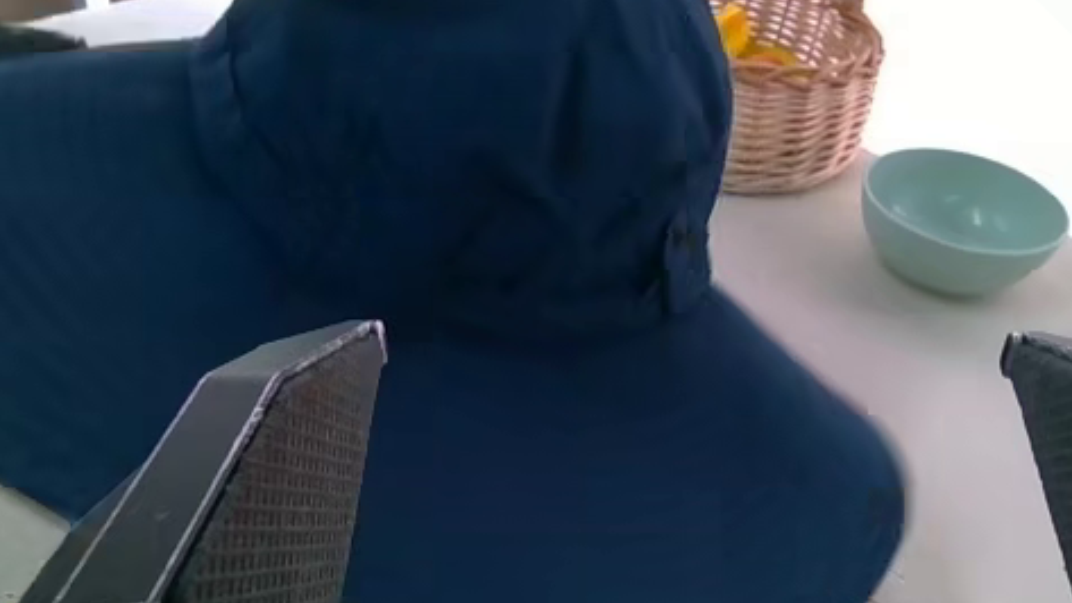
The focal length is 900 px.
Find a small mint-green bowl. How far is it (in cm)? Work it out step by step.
Position in the image: (957, 221)
Endpoints: (864, 223), (1068, 223)
Apparent span = 1068 - 864 = 204 px
Actual span ≈ 12.6 cm
Distance from the camera = focal length × actual span / apparent span = 900 × 12.6 / 204 = 55.6 cm
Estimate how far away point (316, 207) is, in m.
0.252
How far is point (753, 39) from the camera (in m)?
0.723
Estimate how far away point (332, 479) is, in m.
0.088
